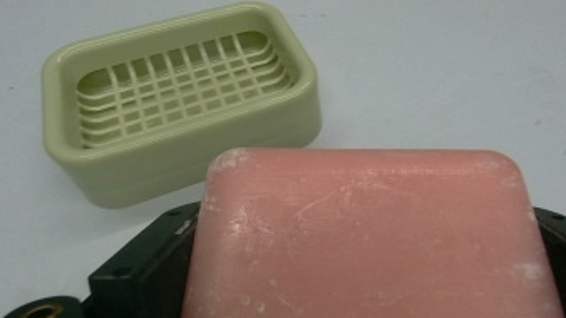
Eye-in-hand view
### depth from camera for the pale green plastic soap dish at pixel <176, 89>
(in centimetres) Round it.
It's roughly 19 cm from the lens.

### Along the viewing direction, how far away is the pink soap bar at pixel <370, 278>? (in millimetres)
Somewhere near 65 mm.

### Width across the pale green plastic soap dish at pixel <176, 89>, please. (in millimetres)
118 mm wide.

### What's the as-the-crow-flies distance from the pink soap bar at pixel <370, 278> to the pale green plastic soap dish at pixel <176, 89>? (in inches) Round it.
Straight line: 6 in.

